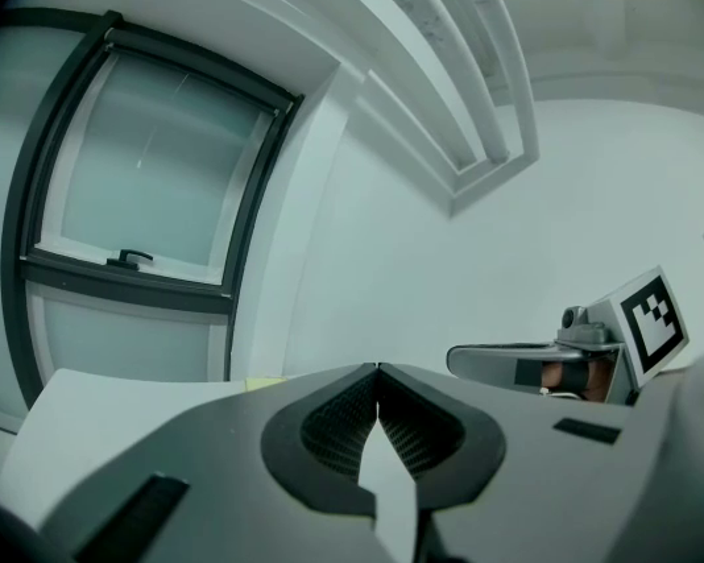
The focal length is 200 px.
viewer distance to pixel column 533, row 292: 28.4 in.
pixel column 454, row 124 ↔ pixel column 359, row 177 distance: 26.5 in.
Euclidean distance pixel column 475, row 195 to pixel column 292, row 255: 43.0 in.
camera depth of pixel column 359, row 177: 25.6 in.
